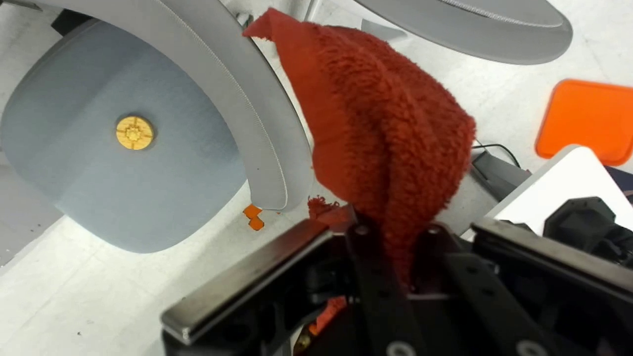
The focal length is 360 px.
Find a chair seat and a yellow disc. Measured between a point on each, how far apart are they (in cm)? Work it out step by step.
Chair seat: at (99, 187), depth ≈ 80.9 cm
Yellow disc: at (134, 133), depth ≈ 75.6 cm
Gap across the image ≈ 15.5 cm
Depth gap = 80.9 - 75.6 = 5.3 cm
Total distance = √(gap across the image² + depth gap²) = √(15.5² + 5.3²) = 16.4 cm
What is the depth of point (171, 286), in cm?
140.9
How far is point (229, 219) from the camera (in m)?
1.350
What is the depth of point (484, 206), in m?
1.405
